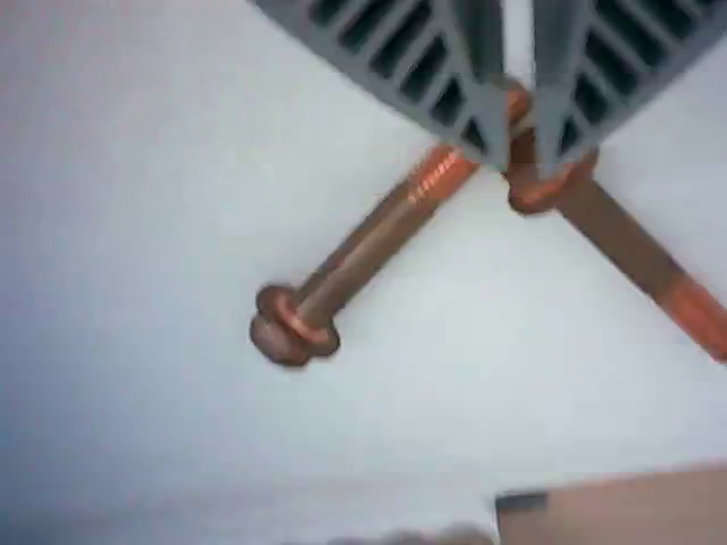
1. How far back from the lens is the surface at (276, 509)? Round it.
Around 7 inches
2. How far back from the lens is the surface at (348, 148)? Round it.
Around 10 inches
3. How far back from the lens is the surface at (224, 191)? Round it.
Around 10 inches
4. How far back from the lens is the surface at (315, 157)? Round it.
Around 10 inches
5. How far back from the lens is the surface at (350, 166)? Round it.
Around 10 inches
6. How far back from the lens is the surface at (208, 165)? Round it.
Around 10 inches
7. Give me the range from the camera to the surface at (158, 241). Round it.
Around 10 inches
